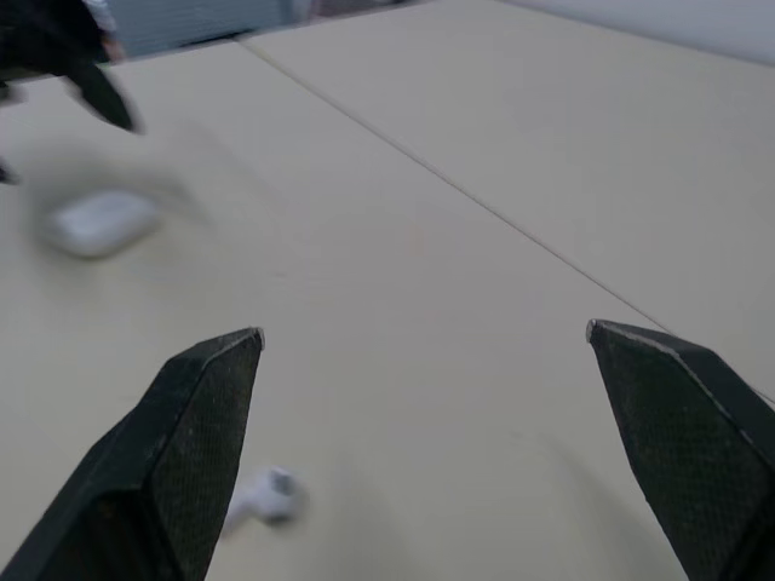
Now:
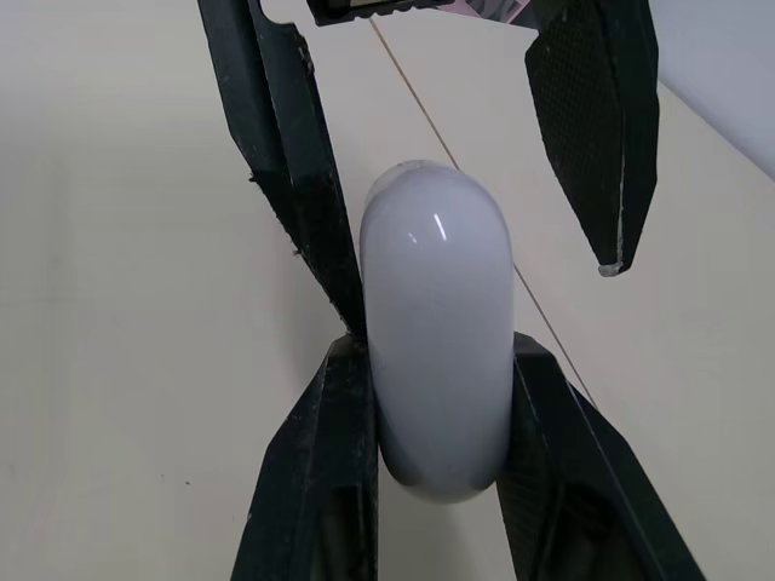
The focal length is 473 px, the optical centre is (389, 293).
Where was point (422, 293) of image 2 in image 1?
out of view
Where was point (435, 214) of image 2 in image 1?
out of view
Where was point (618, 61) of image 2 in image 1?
moved
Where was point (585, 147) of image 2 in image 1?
on the gripper
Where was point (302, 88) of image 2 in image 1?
moved
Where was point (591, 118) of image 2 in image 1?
on the gripper
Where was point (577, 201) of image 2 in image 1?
on the gripper
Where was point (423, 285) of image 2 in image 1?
out of view
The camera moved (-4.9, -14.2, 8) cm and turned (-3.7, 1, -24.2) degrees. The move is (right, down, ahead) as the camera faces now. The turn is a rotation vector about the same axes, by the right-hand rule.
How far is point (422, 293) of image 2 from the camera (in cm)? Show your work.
Same point in image 1: out of view, so can't triangulate
Estimated depth ≈ 6.4 cm
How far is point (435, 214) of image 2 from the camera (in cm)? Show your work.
Same point in image 1: out of view, so can't triangulate
Estimated depth ≈ 6.5 cm
